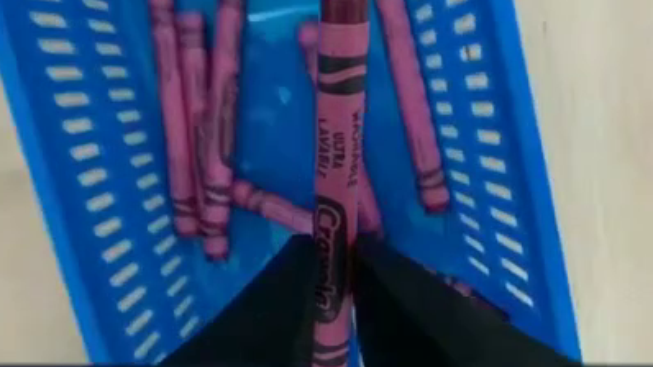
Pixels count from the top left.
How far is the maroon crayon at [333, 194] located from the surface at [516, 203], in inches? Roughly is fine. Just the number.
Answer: 2
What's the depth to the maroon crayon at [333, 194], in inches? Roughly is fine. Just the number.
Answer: 4
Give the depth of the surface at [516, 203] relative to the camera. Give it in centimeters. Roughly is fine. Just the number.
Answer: 13
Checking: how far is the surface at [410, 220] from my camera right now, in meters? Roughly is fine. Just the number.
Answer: 0.18
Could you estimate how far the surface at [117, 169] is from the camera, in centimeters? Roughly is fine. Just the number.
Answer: 15
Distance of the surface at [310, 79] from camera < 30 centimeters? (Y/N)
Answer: Y
